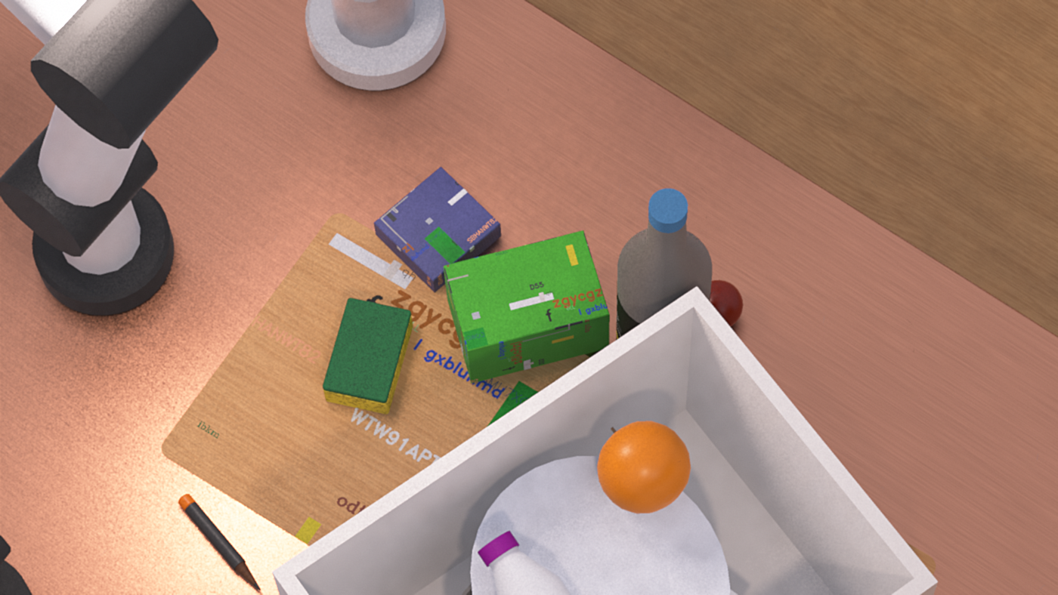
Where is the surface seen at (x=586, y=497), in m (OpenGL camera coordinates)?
(0.046, -0.158, -2.263)

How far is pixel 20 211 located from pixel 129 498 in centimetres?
25.9

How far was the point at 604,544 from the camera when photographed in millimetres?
2256

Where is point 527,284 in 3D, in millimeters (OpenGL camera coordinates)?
(-1, 11, -2413)

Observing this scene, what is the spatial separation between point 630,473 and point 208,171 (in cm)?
55.7

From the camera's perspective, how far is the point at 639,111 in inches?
100.82

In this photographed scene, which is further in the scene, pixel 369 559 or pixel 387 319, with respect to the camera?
pixel 387 319

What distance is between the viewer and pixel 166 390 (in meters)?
2.461

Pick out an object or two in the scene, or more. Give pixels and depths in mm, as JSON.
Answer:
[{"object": "marker", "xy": [216, 537], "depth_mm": 2393}]

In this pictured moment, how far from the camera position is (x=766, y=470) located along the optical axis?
91.81 inches

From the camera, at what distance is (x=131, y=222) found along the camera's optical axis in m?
2.437

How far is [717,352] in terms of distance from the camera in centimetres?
225.9

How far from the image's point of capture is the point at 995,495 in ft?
7.896

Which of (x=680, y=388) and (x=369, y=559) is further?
(x=680, y=388)

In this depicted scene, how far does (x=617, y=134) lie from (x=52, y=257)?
1.664ft

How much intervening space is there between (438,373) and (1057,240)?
1122mm

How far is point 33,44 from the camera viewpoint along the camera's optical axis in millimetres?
2602
